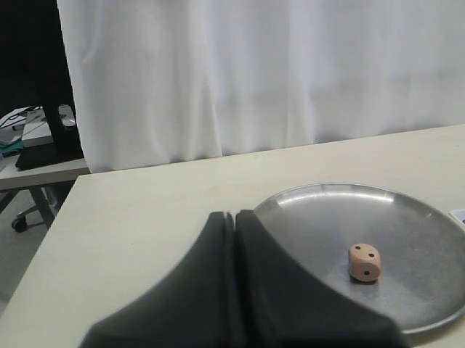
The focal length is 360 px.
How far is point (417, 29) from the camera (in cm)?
64.6
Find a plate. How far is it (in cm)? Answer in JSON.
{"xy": [413, 217], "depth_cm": 46.7}
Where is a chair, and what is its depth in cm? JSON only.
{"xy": [20, 224], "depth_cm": 166.5}
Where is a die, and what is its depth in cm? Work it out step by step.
Pixel: (363, 262)
Edge pixels: (365, 243), (365, 282)
Size in pixels = 282 − 243 = 39 px
Physical size ≈ 3.9 cm
Depth = focal length × physical size ÷ size in pixels = 360 × 3.9 ÷ 39 = 36.0 cm
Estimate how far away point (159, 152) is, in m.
0.681
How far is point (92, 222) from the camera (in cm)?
52.5
